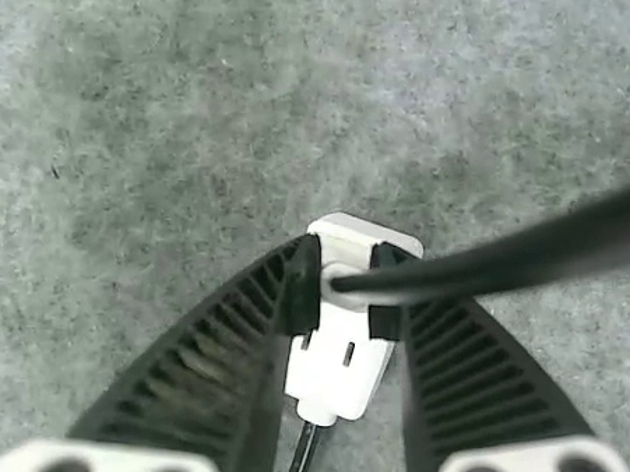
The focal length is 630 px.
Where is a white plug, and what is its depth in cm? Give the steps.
Position in the image: (335, 366)
Opposite edges: (308, 422), (371, 223)
Size in pixels = sqrt((371 - 308)^2 + (422 - 223)^2) = 209 px
Actual size ≈ 5.8 cm
Depth = focal length * actual size / size in pixels = 630 * 5.8 / 209 = 17.5 cm
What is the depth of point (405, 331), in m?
0.105
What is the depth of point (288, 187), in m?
0.186
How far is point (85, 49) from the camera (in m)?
0.196
